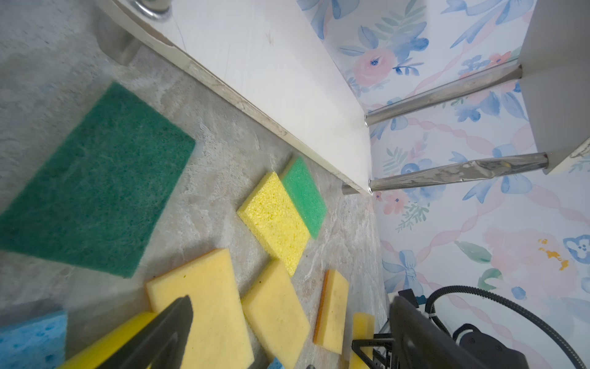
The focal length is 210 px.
<question>In a re-render with exponential distance fog, which would show stronger contrast, the green sponge at <83, 216> or the pale yellow sponge at <267, 212>?
A: the green sponge
B: the pale yellow sponge</question>
<answer>A</answer>
<question>In the camera image, which side of the green sponge at <83, 216>, right or left, is the one nearer the gripper?
A: left
B: right</question>
<answer>B</answer>
<question>If the green sponge at <83, 216> were exchanged with the pale yellow sponge at <267, 212>, would the green sponge at <83, 216> have to travel leftward in the camera's view?
A: no
B: yes</question>
<answer>A</answer>
<question>Would `dist(the green sponge at <83, 216>) < dist(the pale yellow sponge at <267, 212>)` evaluate to true, with dist measured from the camera?
A: no
B: yes</question>
<answer>B</answer>
